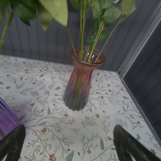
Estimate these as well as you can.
- How much more forward travel do the fingers need to be level with the pink-to-grey vase seen at (79, 86) (centimetres)?
- 19.2 cm.
- The pink-to-grey vase seen at (79, 86) left of the gripper? Return a boolean.
- False
